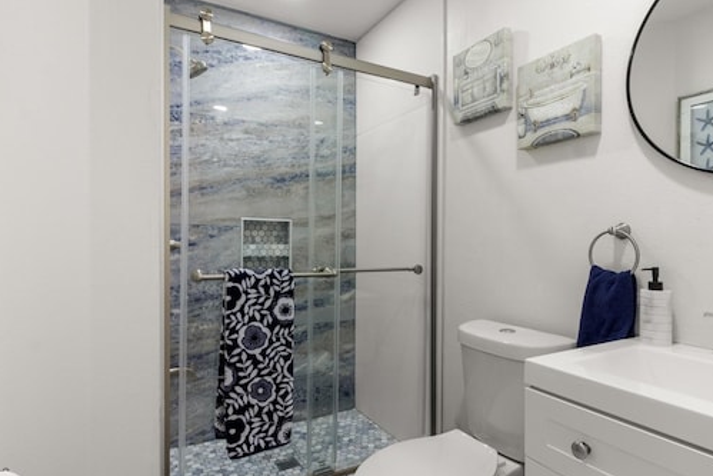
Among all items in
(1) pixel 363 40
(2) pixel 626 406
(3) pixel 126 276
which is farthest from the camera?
(1) pixel 363 40

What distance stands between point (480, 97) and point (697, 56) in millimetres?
746

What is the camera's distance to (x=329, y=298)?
1.89 meters

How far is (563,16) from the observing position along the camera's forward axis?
1.41 meters

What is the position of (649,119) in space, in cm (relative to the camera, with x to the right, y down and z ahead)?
(83, -34, 116)

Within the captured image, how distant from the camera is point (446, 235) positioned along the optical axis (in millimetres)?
1978

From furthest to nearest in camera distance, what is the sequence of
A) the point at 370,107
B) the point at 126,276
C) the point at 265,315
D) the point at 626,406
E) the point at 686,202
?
the point at 370,107, the point at 265,315, the point at 126,276, the point at 686,202, the point at 626,406

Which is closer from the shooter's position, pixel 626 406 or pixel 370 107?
pixel 626 406

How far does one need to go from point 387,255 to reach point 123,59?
1325mm

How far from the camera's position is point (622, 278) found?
1.18 meters

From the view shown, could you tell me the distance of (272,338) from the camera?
1.72 meters

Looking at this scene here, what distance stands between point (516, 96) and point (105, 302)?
5.04ft

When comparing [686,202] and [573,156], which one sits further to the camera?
[573,156]

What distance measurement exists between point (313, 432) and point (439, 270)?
0.92 meters

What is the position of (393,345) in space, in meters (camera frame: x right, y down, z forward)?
(0.20, 0.55, 2.16)

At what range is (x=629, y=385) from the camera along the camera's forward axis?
0.80 m

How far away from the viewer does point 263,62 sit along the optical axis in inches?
68.0

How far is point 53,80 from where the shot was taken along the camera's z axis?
3.42 feet

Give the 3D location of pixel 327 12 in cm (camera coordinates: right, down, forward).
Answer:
(-15, -124, 237)

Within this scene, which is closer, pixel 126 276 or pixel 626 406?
pixel 626 406

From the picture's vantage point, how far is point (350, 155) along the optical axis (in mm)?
1992

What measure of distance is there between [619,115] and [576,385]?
2.78ft

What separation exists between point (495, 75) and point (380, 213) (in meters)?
0.81
